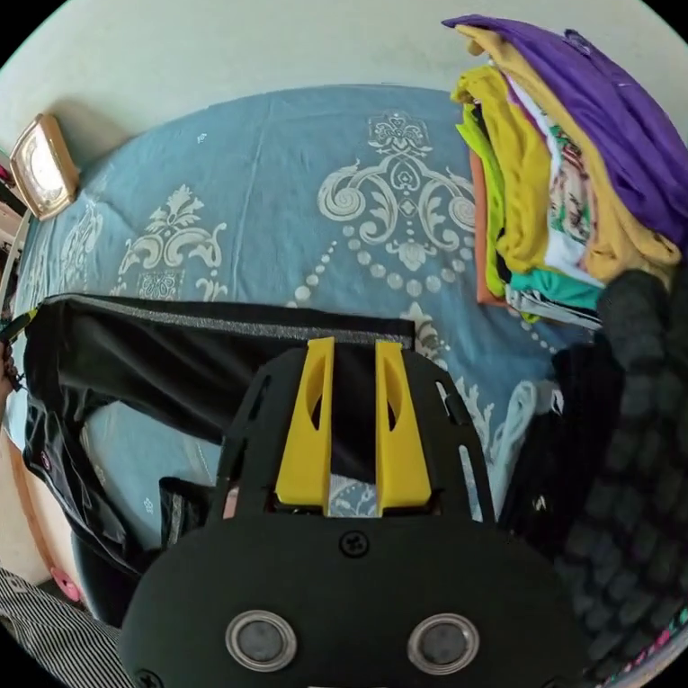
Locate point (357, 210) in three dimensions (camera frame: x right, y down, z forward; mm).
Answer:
(15, -160, 281)

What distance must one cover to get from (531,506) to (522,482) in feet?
0.166

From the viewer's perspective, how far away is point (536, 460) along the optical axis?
6.39 inches

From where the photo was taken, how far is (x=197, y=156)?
0.326m

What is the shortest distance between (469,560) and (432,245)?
28.9 cm

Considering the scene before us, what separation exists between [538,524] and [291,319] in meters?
0.290

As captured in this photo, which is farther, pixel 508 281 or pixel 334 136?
pixel 334 136

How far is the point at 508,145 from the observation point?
5.66 inches

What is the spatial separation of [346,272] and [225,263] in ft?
0.506

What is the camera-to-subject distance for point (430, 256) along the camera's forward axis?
10.38 inches

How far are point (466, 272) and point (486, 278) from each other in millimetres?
43

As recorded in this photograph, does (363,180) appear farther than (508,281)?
Yes

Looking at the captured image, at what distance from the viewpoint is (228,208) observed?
0.301 meters

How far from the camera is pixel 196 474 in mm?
258

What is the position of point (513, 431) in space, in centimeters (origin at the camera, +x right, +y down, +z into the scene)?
(15.6, 7.9, 19.2)

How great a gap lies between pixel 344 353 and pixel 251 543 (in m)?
0.217

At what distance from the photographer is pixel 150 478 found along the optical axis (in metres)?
0.264

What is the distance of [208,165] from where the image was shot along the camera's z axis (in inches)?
12.57

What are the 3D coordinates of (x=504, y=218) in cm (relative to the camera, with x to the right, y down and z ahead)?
(16.0, -12.8, 20.6)

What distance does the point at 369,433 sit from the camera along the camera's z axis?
245 mm

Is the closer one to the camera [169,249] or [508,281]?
[508,281]
